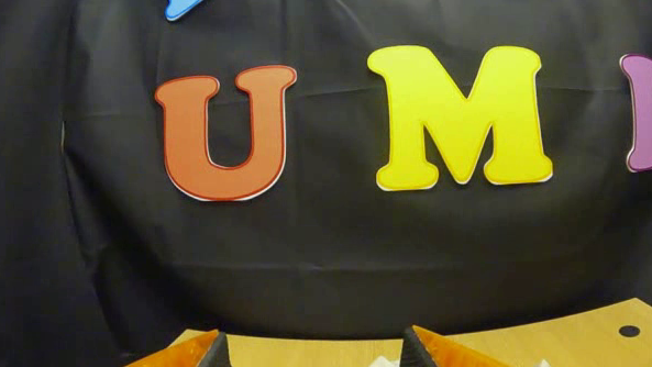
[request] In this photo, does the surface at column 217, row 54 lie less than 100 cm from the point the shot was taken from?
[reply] Yep.
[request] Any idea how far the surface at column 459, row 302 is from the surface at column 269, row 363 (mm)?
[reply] 388
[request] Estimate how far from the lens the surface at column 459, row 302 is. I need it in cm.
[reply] 62.1
